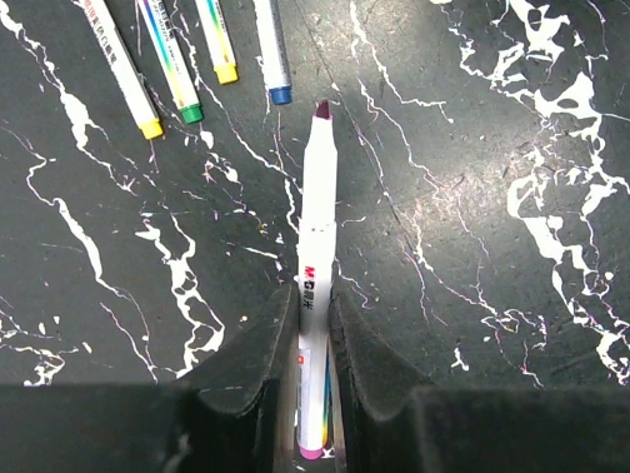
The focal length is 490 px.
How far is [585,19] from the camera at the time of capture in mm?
222

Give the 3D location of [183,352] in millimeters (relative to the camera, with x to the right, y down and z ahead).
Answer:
(-77, 68, 288)

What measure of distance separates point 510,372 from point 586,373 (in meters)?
0.043

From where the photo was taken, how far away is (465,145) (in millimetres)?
243

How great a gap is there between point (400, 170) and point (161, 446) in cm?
22.4

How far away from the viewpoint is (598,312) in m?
0.264

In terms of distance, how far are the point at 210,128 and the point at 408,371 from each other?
195 mm

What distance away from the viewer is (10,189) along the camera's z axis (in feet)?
0.872

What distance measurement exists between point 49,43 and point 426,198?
204 millimetres

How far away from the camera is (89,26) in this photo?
23.8cm

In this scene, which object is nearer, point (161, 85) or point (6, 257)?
point (161, 85)

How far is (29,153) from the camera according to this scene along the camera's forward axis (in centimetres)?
25.9

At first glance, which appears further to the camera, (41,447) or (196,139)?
(196,139)

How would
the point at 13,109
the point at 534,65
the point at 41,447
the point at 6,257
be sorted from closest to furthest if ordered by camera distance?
the point at 41,447
the point at 534,65
the point at 13,109
the point at 6,257

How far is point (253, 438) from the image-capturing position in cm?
6.1

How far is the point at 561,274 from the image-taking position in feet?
0.849

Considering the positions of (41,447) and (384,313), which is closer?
(41,447)

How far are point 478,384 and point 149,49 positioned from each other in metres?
0.253

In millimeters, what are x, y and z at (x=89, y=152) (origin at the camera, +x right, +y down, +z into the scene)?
(-118, -44, 257)

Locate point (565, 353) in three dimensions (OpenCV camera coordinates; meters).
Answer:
(0.141, 0.066, 0.272)

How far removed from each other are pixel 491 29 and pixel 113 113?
190 mm

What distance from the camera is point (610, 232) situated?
25.0 cm

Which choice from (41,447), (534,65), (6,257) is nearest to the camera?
(41,447)
